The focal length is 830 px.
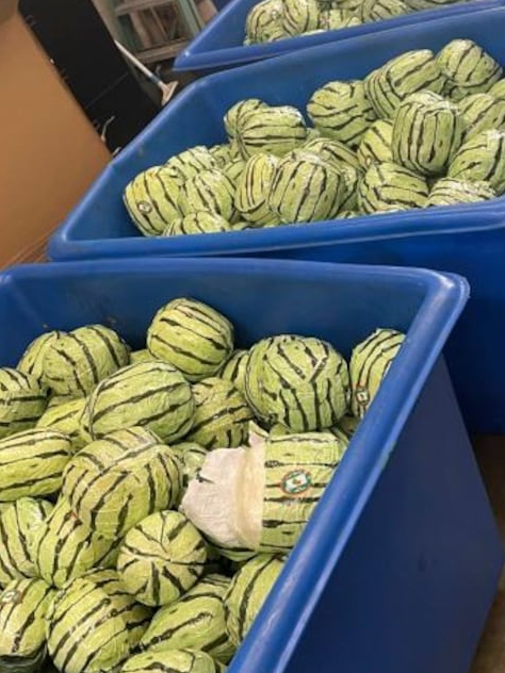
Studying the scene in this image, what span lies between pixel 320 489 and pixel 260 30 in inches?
67.9

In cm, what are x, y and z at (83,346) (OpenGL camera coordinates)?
(-33, -2, -169)

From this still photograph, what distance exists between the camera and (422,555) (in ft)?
4.26

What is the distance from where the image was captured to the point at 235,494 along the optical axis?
1.23m

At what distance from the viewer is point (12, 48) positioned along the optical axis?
306 cm

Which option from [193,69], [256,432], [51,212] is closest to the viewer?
[256,432]

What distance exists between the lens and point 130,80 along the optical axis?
399 cm

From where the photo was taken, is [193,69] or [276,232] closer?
[276,232]

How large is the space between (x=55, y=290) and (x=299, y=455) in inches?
33.5

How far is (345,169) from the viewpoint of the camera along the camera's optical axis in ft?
5.90

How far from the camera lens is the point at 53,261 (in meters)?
1.92

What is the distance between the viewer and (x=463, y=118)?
1.75 m

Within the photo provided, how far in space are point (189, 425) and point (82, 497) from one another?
24 cm

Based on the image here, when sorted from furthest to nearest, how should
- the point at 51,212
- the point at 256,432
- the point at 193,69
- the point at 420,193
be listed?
the point at 51,212 → the point at 193,69 → the point at 420,193 → the point at 256,432

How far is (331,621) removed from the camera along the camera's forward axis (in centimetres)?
108

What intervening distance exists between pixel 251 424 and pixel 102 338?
43cm

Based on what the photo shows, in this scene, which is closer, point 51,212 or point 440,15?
point 440,15

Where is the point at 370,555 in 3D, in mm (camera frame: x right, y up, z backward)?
(162, -298, -1150)

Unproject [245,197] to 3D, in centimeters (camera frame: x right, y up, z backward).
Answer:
(-2, 31, -183)

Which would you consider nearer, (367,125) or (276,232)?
(276,232)

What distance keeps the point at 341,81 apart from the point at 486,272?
87 cm

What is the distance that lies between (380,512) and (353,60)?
1.32m

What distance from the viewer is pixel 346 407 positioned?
139cm
